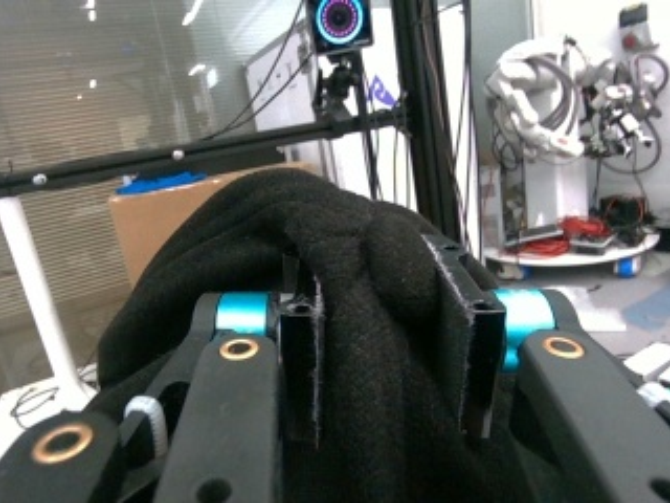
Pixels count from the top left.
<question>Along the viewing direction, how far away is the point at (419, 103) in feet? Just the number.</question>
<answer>3.6</answer>
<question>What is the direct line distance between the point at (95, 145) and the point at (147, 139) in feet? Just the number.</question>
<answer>0.8</answer>
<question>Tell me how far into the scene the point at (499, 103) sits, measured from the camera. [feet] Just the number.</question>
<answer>8.1</answer>
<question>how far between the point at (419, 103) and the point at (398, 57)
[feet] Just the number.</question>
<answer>0.4</answer>
